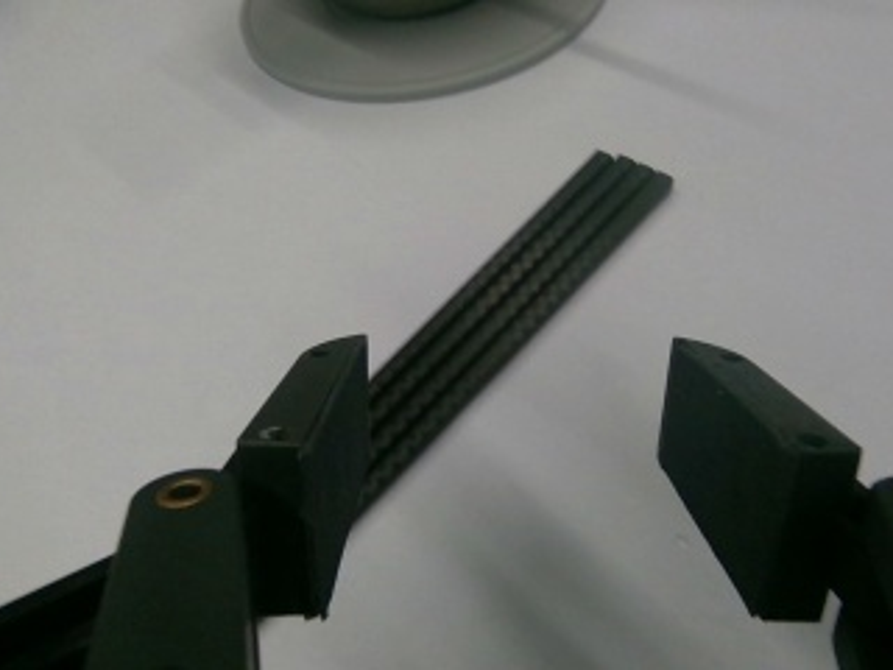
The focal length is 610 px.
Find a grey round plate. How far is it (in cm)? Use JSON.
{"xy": [347, 57], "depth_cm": 23.5}
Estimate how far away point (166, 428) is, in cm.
16.1
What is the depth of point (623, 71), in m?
0.217
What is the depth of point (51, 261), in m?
0.200
